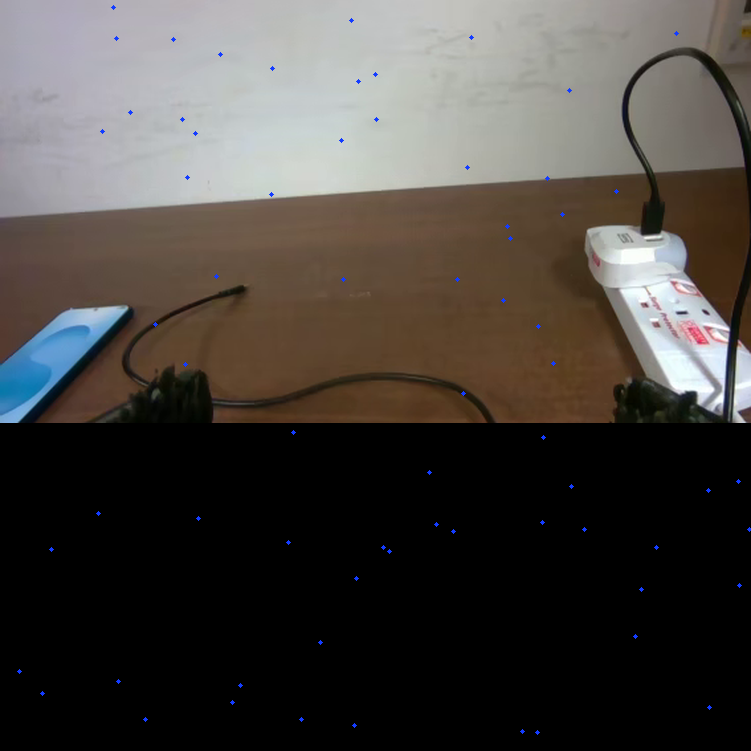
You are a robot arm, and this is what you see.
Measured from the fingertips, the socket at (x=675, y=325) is 27.9 cm away.
